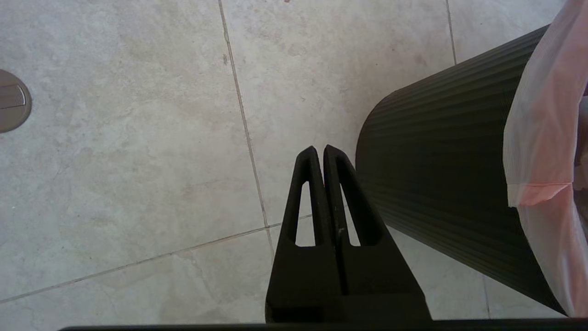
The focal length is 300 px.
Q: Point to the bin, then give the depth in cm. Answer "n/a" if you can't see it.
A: (440, 166), 22.6 cm
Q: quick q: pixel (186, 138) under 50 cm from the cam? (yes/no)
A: Yes
